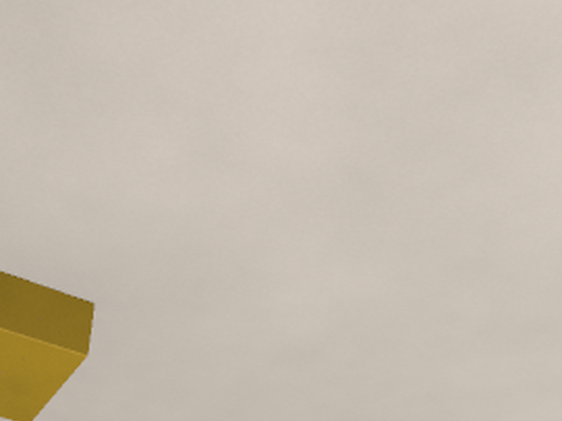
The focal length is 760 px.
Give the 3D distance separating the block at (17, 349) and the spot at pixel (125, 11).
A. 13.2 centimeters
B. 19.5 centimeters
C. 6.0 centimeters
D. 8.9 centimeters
D. 8.9 centimeters
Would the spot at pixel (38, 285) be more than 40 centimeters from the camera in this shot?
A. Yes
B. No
B. No
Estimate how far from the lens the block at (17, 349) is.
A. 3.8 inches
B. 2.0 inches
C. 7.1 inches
C. 7.1 inches
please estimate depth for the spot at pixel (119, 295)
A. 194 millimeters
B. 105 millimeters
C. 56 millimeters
A. 194 millimeters
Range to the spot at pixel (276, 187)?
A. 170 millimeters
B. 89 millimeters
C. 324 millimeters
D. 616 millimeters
A. 170 millimeters
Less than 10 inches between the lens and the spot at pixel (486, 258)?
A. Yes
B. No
A. Yes
